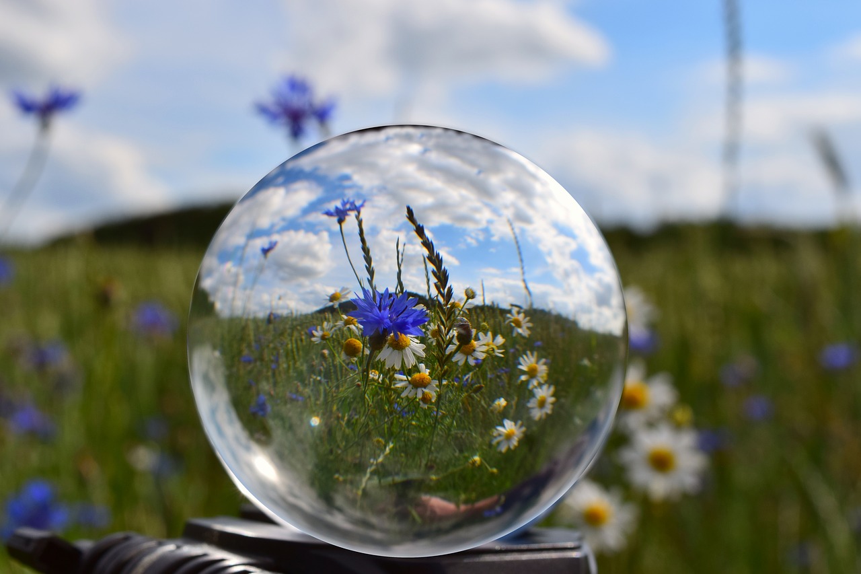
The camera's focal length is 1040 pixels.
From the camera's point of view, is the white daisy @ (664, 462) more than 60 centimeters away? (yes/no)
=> No.
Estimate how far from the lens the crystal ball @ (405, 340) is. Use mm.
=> Roughly 184 millimeters.
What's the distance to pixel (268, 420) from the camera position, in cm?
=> Roughly 19.3 centimeters.
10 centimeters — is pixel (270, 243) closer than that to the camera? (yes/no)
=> No.
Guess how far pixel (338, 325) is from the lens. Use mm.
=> Roughly 184 millimeters.
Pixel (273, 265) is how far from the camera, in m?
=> Roughly 0.190 meters.
